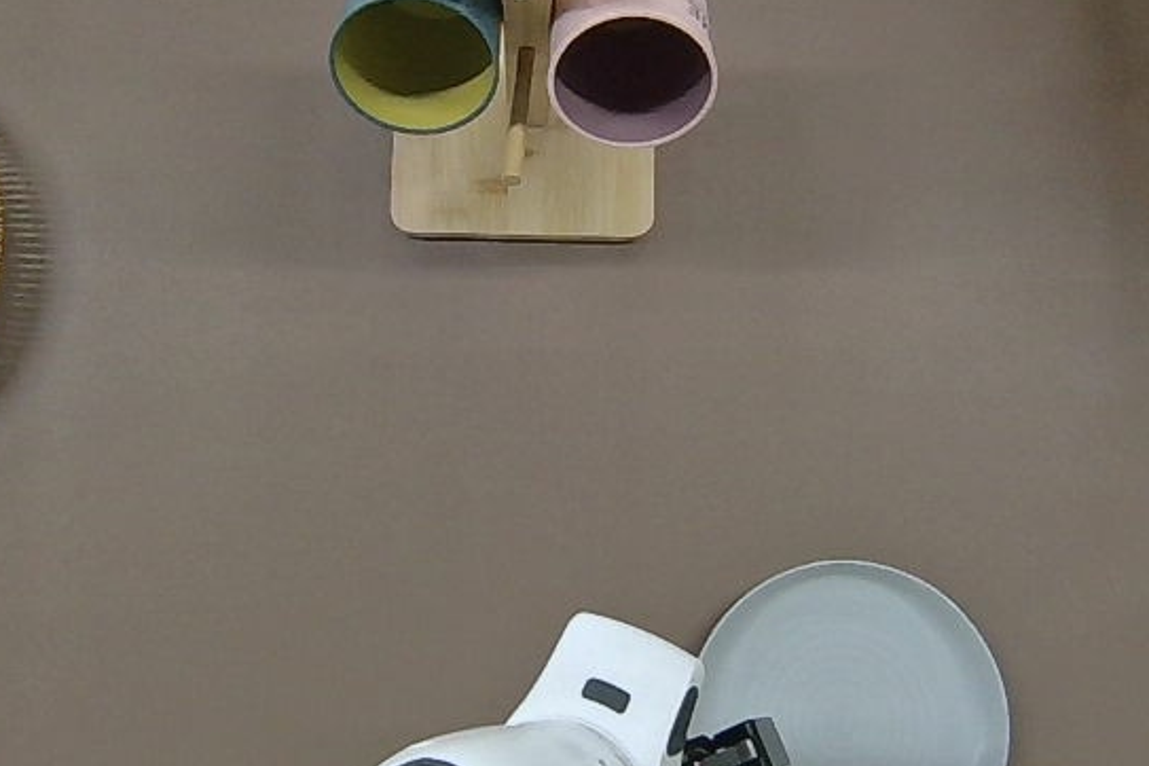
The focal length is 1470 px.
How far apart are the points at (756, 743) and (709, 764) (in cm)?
2.5
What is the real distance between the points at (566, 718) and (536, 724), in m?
0.02
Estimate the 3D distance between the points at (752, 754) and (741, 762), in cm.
0.8
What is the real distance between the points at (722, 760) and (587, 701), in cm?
11.3
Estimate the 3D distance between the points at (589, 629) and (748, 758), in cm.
12.2
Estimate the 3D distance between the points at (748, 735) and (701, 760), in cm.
2.7
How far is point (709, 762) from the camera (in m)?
0.72
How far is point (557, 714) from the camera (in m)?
0.64
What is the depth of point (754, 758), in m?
0.72
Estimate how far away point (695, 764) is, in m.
0.72
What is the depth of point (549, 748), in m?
0.57
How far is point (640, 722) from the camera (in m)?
0.63
